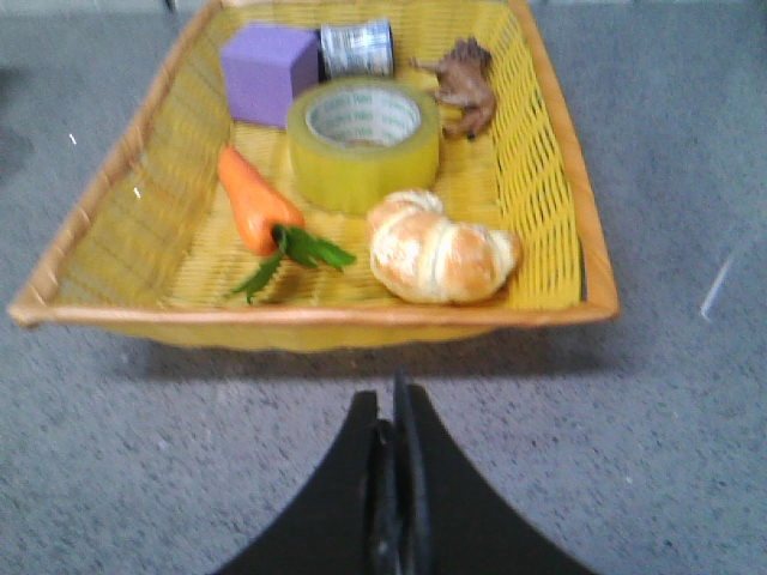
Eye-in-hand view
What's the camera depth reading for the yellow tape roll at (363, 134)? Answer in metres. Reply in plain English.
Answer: The depth is 0.474 meters.
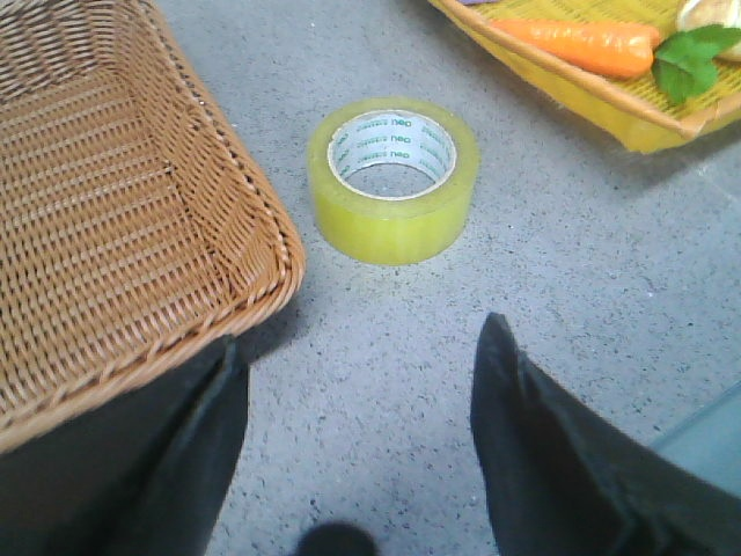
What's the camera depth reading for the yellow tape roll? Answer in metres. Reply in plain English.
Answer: The depth is 0.395 meters.
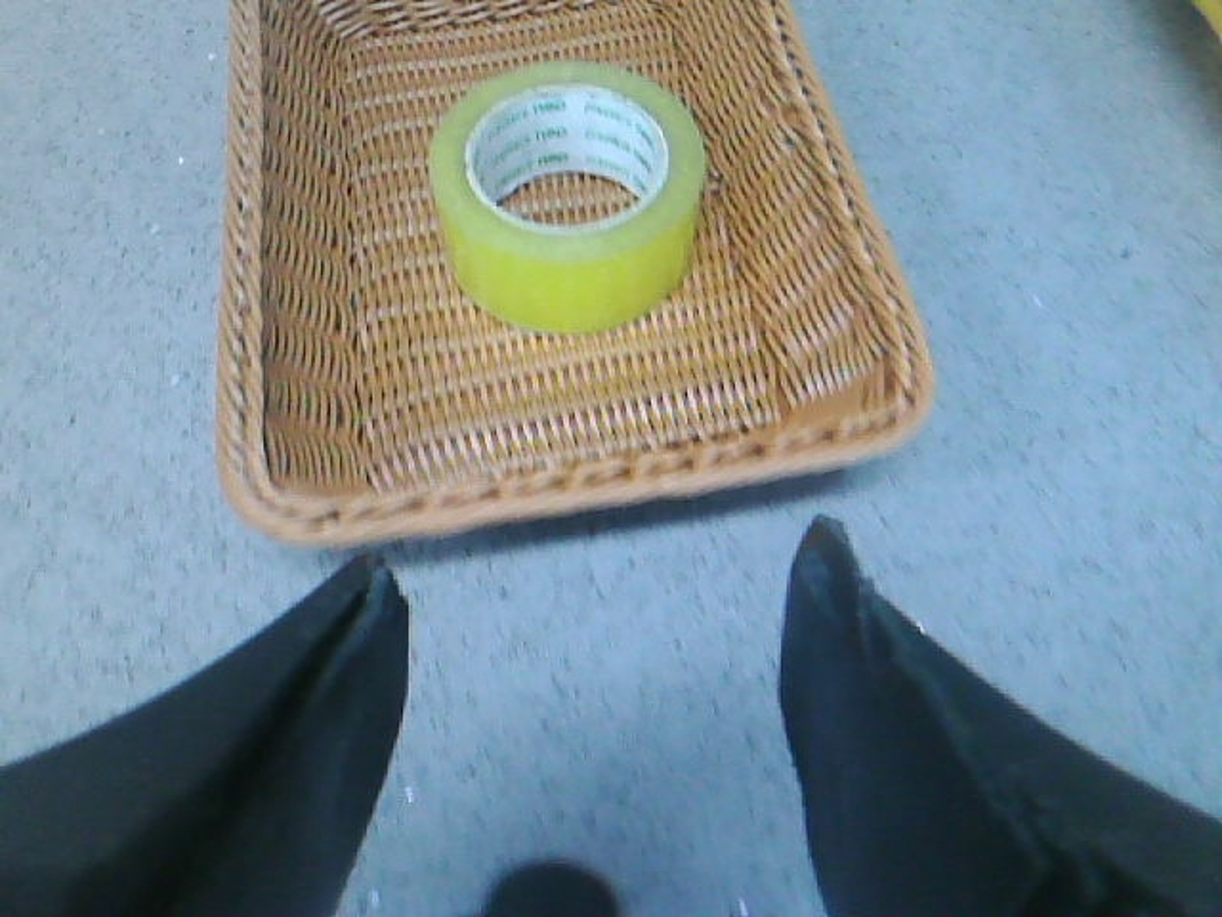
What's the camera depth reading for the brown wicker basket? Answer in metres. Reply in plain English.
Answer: The depth is 0.377 meters.
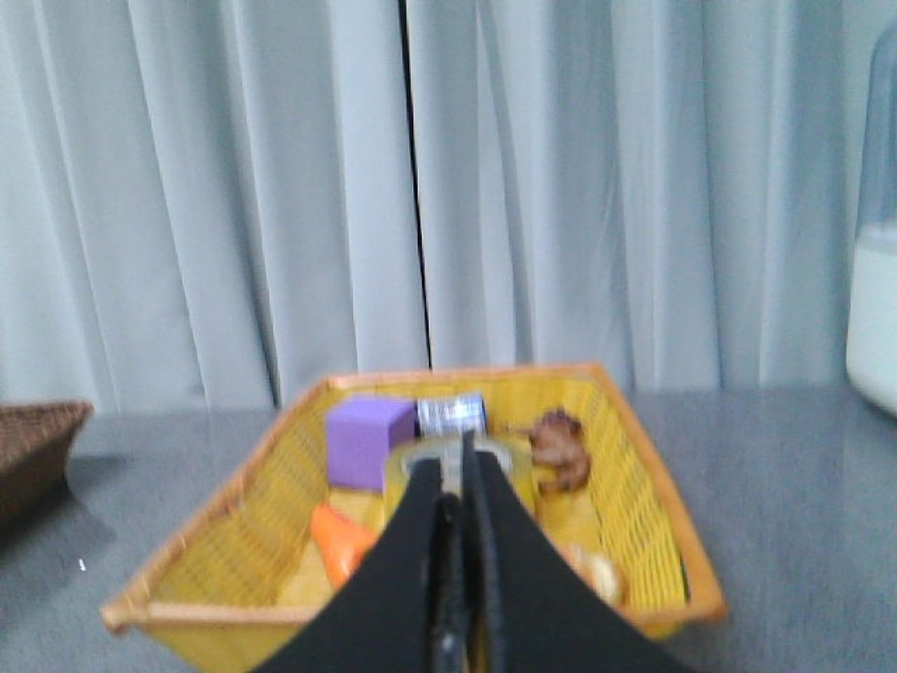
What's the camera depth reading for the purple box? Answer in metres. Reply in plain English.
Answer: The depth is 0.562 meters.
